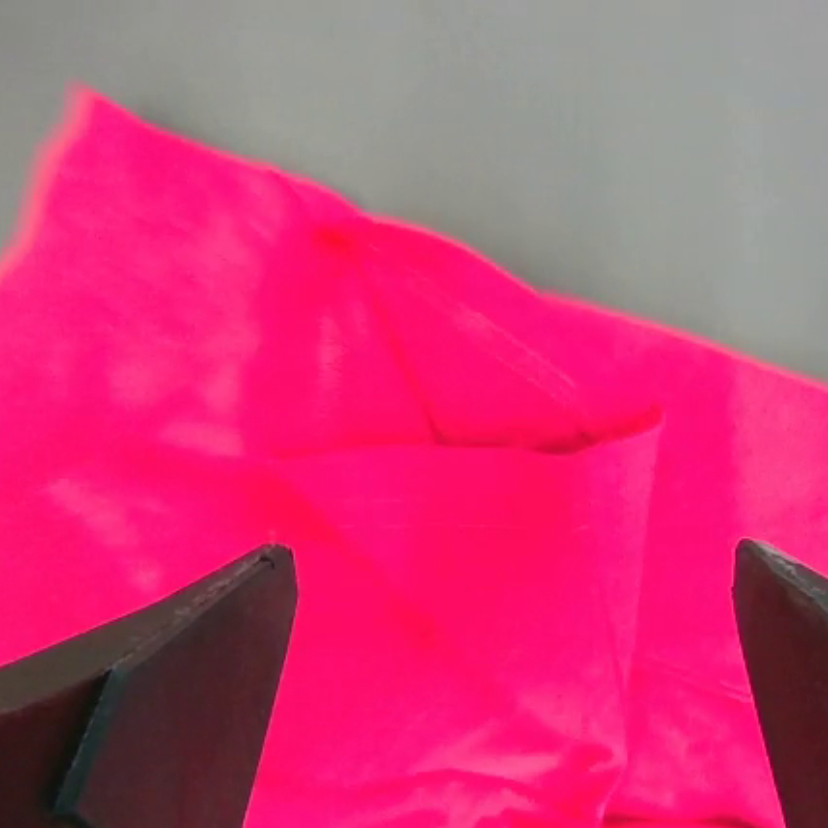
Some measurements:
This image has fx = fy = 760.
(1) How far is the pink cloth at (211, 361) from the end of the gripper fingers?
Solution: 0.131 m.
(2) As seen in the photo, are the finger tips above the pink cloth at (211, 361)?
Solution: No.
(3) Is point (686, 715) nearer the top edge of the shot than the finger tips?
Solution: No.
